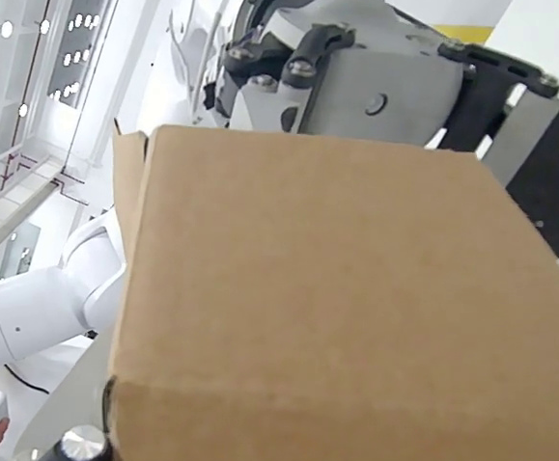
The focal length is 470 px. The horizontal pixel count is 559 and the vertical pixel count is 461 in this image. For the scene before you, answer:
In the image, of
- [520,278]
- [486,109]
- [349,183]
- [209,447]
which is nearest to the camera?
[209,447]

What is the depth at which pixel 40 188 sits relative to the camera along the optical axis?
6036 millimetres

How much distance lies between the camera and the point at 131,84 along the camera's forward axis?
6299mm

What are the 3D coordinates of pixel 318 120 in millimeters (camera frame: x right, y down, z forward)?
(13, -41, 185)

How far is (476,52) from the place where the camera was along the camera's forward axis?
7.52 inches

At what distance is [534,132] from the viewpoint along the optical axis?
0.181 meters

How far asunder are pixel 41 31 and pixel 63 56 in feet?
1.525

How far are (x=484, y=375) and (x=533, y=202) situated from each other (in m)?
0.136

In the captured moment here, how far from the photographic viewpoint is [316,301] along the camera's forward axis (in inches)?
2.97

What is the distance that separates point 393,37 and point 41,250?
644.2cm

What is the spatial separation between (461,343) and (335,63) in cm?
12.8

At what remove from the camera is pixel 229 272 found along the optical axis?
3.04 inches

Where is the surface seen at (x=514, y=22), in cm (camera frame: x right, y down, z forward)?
(22.3, -19.9, 52.9)

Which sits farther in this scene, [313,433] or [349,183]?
[349,183]

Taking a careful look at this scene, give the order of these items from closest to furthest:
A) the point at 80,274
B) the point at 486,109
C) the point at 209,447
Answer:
the point at 209,447 → the point at 486,109 → the point at 80,274

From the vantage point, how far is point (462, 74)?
0.192m

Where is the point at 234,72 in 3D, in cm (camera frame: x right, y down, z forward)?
(-1.7, -5.7, 17.8)

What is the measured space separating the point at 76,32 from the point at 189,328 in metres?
7.364

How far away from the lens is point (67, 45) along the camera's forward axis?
6308 millimetres

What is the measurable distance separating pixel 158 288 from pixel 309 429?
31 millimetres

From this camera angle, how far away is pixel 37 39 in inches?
246.96

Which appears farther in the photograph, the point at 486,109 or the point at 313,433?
the point at 486,109

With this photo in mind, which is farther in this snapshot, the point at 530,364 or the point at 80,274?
the point at 80,274
